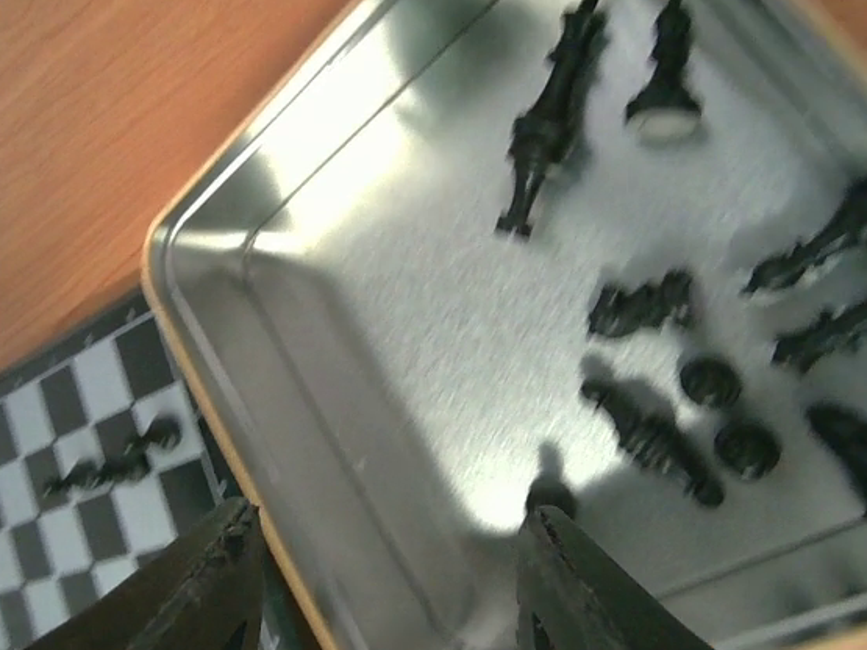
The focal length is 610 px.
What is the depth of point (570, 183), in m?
0.19
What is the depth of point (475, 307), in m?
0.21
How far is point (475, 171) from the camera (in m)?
0.20
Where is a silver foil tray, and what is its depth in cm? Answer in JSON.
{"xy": [386, 353], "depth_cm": 22.5}
